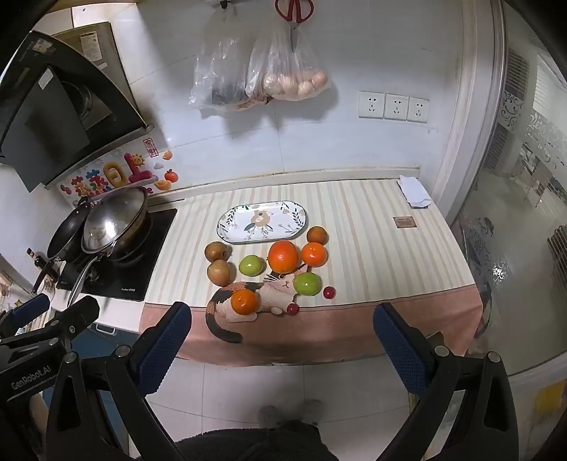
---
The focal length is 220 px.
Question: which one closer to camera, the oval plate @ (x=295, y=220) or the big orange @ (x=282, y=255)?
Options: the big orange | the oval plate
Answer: the big orange

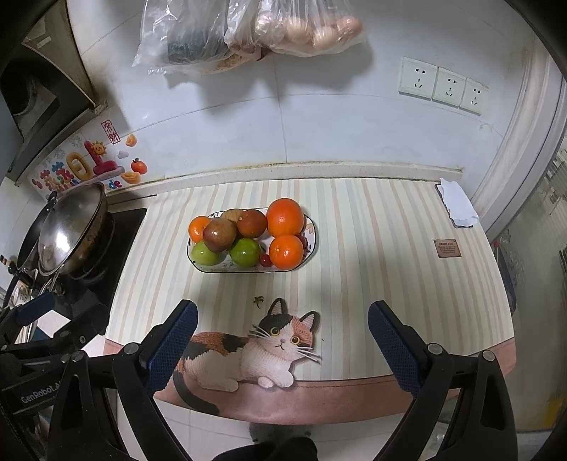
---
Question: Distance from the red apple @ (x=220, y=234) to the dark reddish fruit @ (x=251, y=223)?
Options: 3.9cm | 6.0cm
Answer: 6.0cm

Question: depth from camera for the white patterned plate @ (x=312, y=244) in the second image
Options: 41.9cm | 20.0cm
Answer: 41.9cm

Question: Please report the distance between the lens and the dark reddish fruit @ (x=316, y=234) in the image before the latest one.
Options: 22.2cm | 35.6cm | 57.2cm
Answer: 57.2cm

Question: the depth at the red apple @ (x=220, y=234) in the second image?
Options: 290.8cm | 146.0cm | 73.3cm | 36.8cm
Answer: 36.8cm

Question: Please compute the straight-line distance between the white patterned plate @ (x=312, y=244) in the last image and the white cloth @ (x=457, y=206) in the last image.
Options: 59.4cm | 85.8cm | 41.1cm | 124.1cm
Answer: 41.1cm

